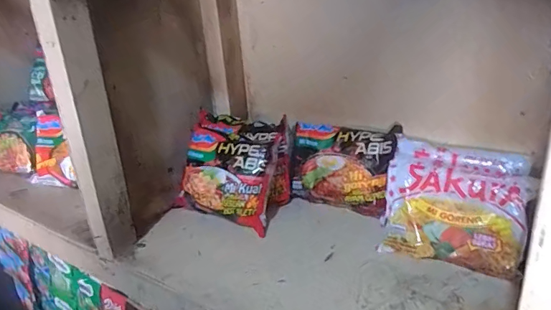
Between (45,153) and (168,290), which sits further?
(45,153)

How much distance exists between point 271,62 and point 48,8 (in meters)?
0.27

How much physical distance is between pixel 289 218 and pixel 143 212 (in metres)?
0.17

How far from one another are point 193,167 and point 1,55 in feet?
1.41

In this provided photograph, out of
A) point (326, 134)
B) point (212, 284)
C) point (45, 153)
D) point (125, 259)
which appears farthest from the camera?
point (45, 153)

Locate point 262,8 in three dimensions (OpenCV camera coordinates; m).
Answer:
(-0.016, -0.183, 0.534)

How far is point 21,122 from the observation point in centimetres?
66.2

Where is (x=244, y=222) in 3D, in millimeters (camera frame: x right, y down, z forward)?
(-36, 79, 499)

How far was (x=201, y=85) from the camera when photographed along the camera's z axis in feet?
1.90

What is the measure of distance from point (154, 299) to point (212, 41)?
31.5 cm

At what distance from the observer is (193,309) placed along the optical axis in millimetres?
396

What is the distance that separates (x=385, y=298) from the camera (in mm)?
378

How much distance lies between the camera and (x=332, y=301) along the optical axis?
378mm

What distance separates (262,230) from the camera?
0.48 meters

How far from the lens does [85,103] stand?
1.344ft

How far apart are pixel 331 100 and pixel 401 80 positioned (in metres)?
0.09

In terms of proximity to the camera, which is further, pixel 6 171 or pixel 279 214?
pixel 6 171

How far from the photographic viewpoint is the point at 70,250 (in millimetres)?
509

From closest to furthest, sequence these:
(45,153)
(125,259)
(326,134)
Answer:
1. (125,259)
2. (326,134)
3. (45,153)

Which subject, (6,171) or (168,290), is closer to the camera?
(168,290)

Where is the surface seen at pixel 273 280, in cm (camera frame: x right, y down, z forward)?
(-0.2, 11.9, 40.6)

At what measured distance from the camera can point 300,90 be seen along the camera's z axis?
1.802 ft

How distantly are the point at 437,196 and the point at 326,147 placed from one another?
141 mm
